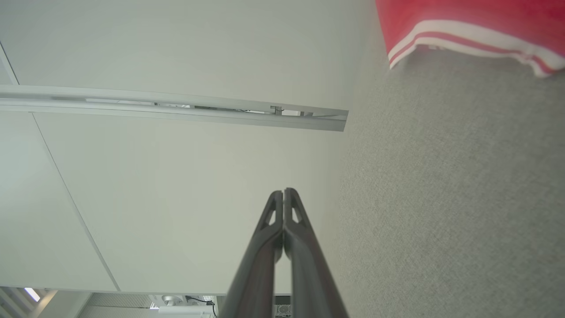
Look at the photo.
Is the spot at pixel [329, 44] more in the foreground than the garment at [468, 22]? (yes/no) no
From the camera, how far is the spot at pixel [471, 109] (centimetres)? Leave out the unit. 15
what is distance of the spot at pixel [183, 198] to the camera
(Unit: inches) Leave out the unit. 33
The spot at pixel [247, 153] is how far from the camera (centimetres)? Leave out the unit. 75
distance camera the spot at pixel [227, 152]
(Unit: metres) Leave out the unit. 0.74
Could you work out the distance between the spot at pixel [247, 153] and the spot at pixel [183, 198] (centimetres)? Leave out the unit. 32
